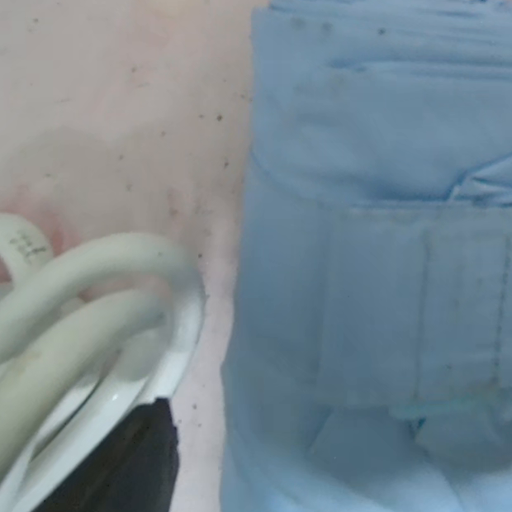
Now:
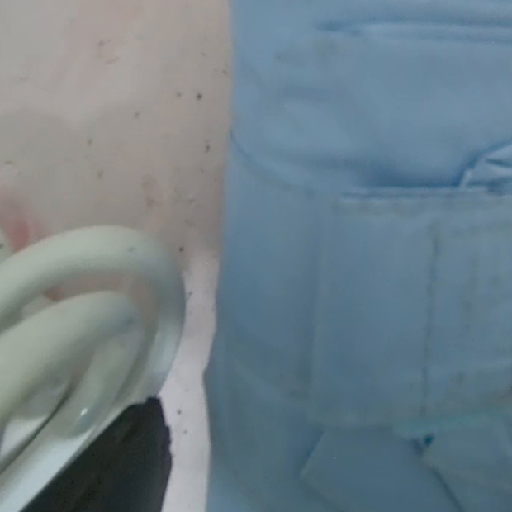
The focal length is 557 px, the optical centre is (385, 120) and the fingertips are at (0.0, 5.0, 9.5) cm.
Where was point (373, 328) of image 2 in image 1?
[373, 318]
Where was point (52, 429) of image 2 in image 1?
[82, 416]
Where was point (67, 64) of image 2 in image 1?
[103, 88]
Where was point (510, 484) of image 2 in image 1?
[493, 466]
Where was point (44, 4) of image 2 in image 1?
[84, 34]
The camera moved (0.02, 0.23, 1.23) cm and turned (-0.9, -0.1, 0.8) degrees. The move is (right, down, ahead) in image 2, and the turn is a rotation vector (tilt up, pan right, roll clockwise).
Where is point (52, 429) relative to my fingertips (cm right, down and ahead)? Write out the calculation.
Same point in image 1: (82, 416)
Lens distortion: small
With the camera's turn undone = (82, 416) rotated by (0.9, 0.1, -0.8) degrees = (90, 409)
Shift in x = 90 - 52 = 38 px
Pixels from centre = 90 - 385 = -295 px
Depth = (focal length · move right - pixels from centre · move ahead) / shift = (557 · 0.02 - (-295) · 1.23) / 38 = (11.14 - (-362.85)) / 38 = 373.99 / 38 = 9.8 cm
Right of the camera ≈ -5.9 cm
Down from the camera ≈ 5.1 cm
Offset = (right, down, depth) - fingertips = (-5.9, 5.1, 9.8) - (0.0, 5.0, 9.5) = (-5.9, 0.1, 0.3) cm
Would closing now pinch that exact spot? no
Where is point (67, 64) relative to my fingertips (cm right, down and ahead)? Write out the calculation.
Same point in image 1: (103, 88)
Lens distortion: small
With the camera's turn undone = (103, 88) rotated by (0.9, 0.1, -0.8) degrees = (103, 83)
Shift in x = 103 - 67 = 36 px
Pixels from centre = 103 - 385 = -282 px
Depth = (focal length · move right - pixels from centre · move ahead) / shift = (557 · 0.02 - (-282) · 1.23) / 36 = (11.14 - (-346.86)) / 36 = 358 / 36 = 9.9 cm
Right of the camera = (x - centre x) · depth / focal length = (67 - 385) · 9.9 / 557 = -5.7 cm
Down from the camera = (y - centre y) · depth / focal length = (64 - 120) · 9.9 / 557 = -1.0 cm
Offset = (right, down, depth) - fingertips = (-5.7, -1.0, 9.9) - (0.0, 5.0, 9.5) = (-5.7, -6.0, 0.4) cm
Would closing now pinch that exact spot? no
